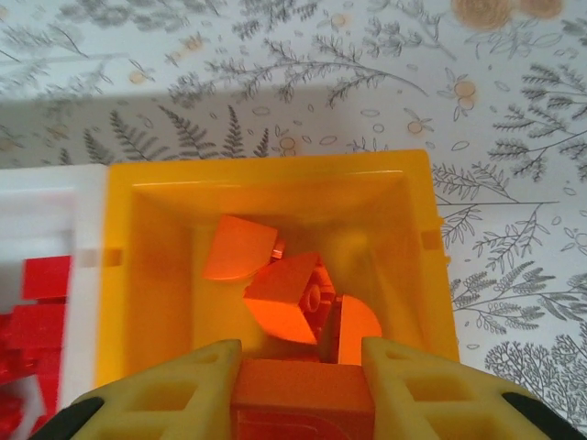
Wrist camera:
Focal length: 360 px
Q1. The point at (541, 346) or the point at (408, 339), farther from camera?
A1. the point at (541, 346)

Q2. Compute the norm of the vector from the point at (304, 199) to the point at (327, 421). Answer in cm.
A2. 9.3 cm

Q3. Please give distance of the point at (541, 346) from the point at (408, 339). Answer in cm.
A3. 10.7 cm

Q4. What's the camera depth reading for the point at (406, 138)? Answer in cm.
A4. 21.8 cm

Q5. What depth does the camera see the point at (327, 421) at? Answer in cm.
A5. 7.5 cm

